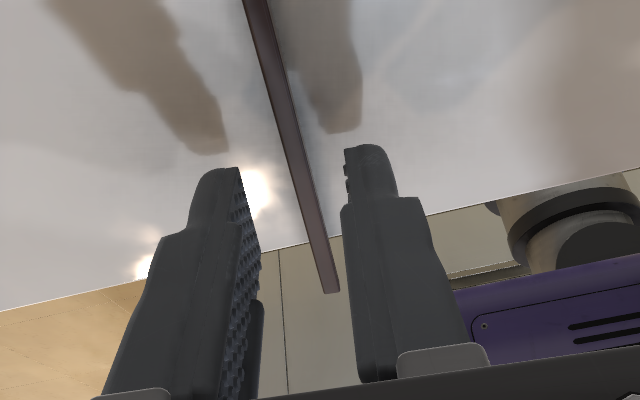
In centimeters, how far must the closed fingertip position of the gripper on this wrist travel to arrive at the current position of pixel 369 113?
3.1

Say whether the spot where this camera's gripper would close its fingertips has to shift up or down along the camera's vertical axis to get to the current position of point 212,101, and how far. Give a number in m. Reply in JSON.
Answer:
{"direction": "up", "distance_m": 0.026}

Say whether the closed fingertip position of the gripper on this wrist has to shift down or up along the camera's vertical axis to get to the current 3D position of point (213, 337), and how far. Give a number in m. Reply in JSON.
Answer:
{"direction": "down", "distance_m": 0.022}

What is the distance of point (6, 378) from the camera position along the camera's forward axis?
261.8 centimetres

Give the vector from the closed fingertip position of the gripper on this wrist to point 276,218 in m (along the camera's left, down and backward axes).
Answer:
(0.010, 0.006, -0.041)

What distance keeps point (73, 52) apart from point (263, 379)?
1471mm

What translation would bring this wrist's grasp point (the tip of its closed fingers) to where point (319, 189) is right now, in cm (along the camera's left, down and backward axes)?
(-0.5, -0.4, -3.0)

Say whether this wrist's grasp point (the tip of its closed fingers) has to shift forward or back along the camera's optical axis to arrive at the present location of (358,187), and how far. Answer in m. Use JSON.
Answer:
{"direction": "back", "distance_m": 0.027}

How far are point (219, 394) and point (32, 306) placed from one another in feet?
7.395

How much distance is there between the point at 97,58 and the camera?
13.2 cm

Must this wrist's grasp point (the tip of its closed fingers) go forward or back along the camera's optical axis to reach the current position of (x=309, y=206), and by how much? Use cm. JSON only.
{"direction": "forward", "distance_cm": 2.6}

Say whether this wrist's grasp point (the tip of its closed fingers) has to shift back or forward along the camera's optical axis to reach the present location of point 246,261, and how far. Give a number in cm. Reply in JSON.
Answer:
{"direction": "back", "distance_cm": 1.9}

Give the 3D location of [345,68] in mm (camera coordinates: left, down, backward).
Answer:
(-6, -33, -142)

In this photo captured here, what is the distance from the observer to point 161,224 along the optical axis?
0.190 metres

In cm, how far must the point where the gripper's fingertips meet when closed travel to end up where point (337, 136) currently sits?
2.3

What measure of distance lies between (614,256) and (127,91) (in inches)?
16.66

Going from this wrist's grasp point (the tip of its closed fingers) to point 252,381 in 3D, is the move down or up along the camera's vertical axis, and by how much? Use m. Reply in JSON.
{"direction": "down", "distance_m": 0.036}

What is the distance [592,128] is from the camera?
0.172 meters

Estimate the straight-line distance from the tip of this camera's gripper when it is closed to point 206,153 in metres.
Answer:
0.032

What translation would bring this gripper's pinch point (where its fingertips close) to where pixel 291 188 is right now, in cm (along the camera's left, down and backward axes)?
(0.4, -0.4, -2.8)
